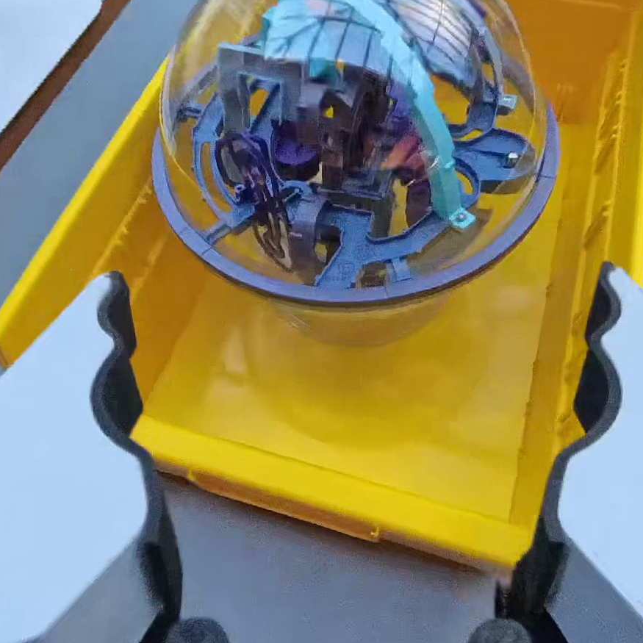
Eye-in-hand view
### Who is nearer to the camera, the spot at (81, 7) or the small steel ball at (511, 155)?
The small steel ball at (511, 155), I think.

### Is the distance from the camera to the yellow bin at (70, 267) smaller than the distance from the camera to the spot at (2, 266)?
yes

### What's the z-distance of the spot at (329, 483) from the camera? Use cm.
I'd say 22.7 centimeters.

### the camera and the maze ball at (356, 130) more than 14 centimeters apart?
yes

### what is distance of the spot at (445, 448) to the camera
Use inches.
The depth is 10.9 inches.

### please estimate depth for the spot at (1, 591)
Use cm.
6.8 centimeters or so.

